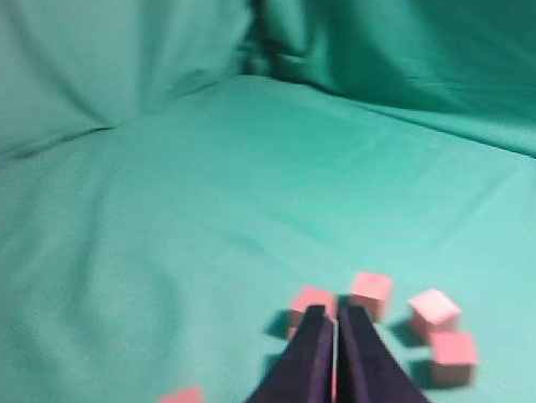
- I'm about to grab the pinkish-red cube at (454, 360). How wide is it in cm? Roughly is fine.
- 3 cm
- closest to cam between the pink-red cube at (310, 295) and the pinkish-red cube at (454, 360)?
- the pinkish-red cube
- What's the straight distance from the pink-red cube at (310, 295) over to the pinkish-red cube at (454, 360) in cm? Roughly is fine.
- 14 cm
